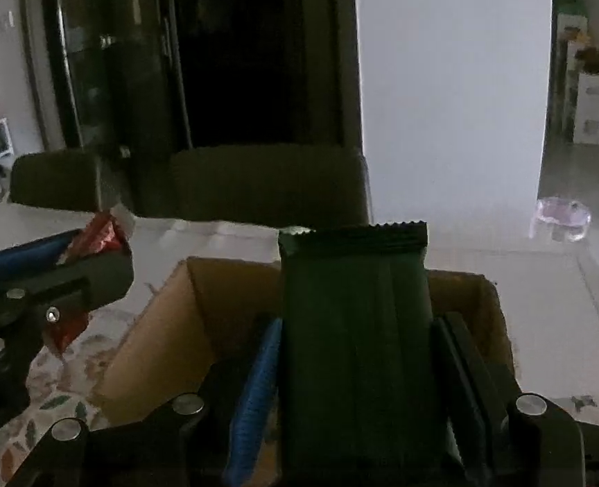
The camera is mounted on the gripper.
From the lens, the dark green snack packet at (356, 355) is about 11.5 centimeters away.
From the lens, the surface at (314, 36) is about 132.5 centimeters away.
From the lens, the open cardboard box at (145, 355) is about 26.9 centimeters away.
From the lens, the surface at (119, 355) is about 24.5 centimeters away.
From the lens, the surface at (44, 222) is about 79.9 centimeters away.
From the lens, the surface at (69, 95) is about 171.6 centimeters away.
